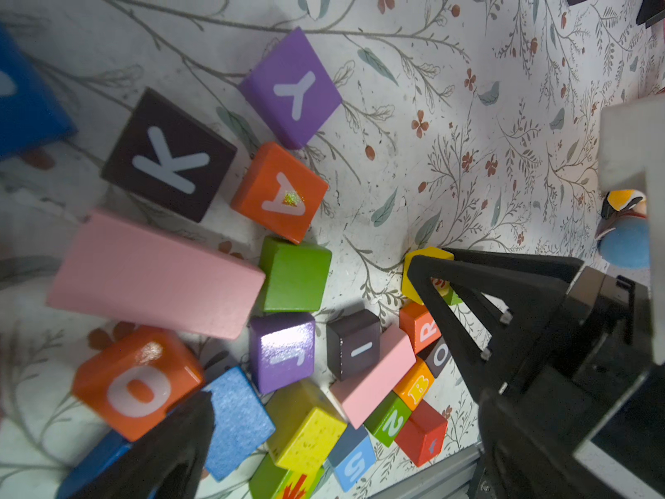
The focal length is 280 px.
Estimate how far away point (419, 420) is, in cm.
21.6
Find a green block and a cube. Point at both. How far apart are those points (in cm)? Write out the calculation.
Green block: at (295, 265), depth ≈ 12.4 cm
Cube: at (282, 191), depth ≈ 11.3 cm
Gap across the image ≈ 2.9 cm
Depth gap = 12.4 − 11.3 = 1.1 cm
Total distance = √(gap across the image² + depth gap²) = √(2.9² + 1.1²) = 3.1 cm
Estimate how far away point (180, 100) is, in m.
0.100
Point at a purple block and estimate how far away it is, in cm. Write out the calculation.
Location: (290, 90)
Edges: (262, 118), (324, 68)
Span in the image = √((324 − 262)² + (118 − 68)²) = 80 px
Actual span ≈ 3.1 cm
Depth = focal length × actual span / span in the image = 280 × 3.1 / 80 = 10.8 cm
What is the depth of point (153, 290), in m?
0.094
